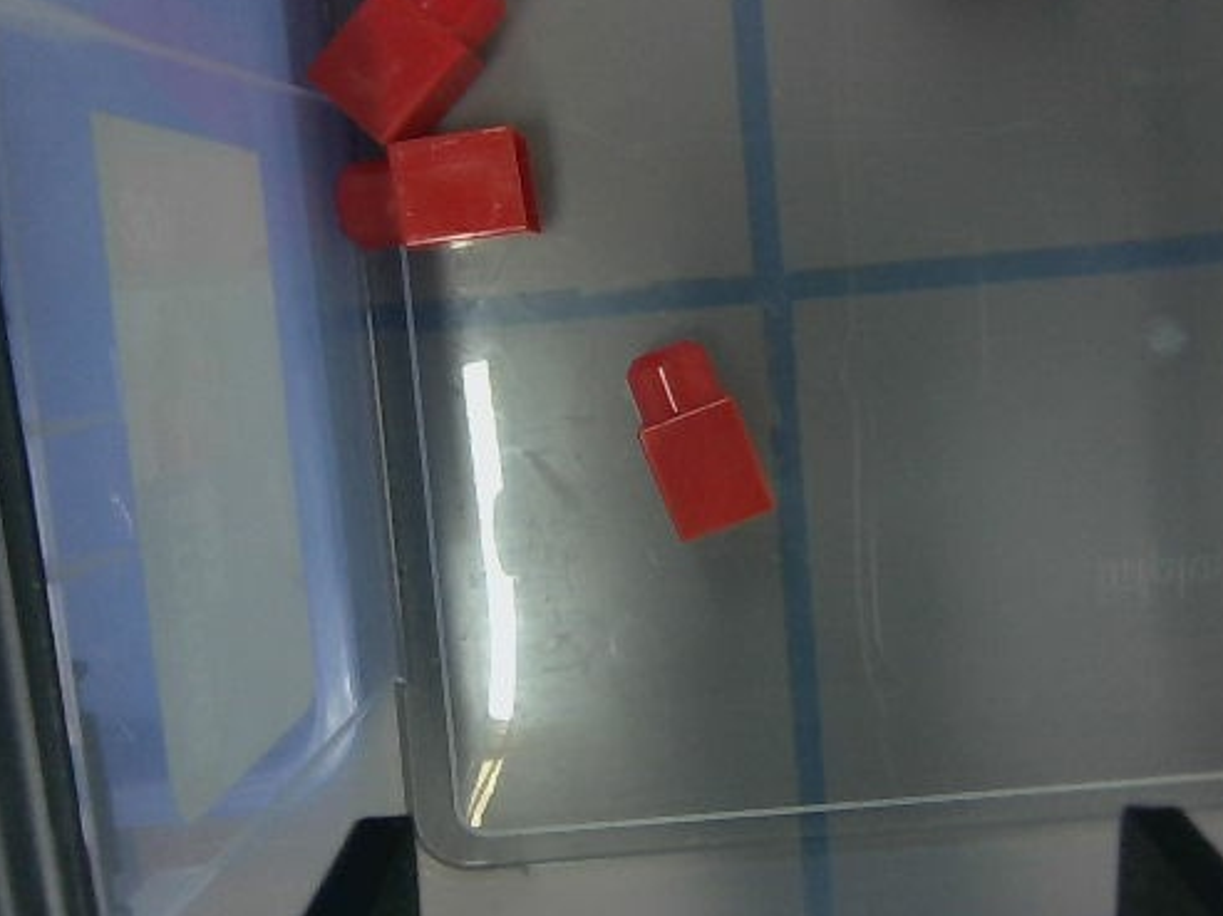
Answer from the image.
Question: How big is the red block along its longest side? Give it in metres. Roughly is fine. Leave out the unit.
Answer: 0.06

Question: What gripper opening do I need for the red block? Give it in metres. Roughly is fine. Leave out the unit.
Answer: 0.03

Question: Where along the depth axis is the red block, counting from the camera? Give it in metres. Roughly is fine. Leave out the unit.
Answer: 0.35

